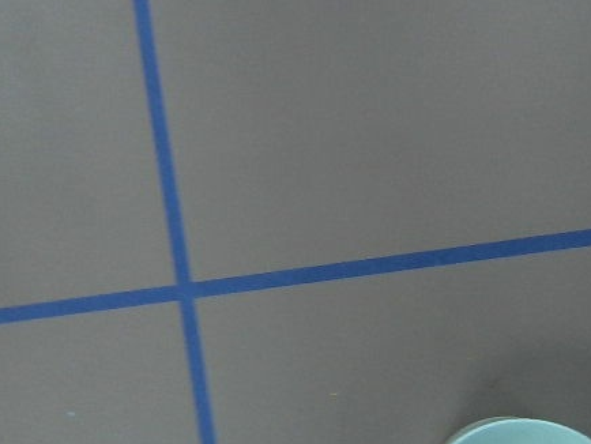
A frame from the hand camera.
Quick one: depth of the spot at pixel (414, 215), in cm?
40
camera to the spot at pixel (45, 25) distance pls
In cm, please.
44
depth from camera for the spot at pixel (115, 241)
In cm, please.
43
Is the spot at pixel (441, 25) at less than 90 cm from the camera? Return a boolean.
True
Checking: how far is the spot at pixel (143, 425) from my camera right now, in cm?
42
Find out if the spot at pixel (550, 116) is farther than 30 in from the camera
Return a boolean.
False
